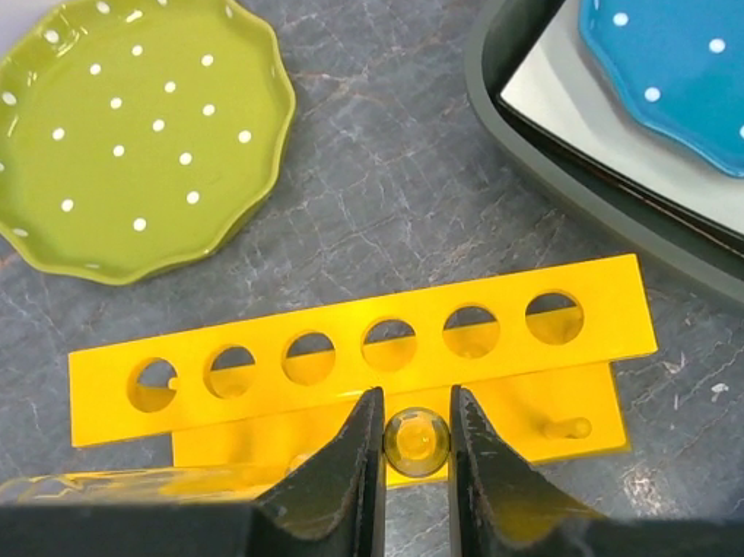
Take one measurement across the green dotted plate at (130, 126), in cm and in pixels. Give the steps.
Physical span ≈ 19.2 cm
Opposite edges: (14, 249), (250, 13)
Span in the image = √((250 - 14)² + (249 - 13)²) = 334 px
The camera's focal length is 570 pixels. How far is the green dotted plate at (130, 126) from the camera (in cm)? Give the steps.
Depth = focal length × physical span / span in the image = 570 × 19.2 / 334 = 32.8 cm
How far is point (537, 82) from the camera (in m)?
0.30
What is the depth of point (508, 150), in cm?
26.3
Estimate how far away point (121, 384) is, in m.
0.23
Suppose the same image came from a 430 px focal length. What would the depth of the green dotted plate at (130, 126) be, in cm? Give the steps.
Depth = focal length × physical span / span in the image = 430 × 19.2 / 334 = 24.7 cm
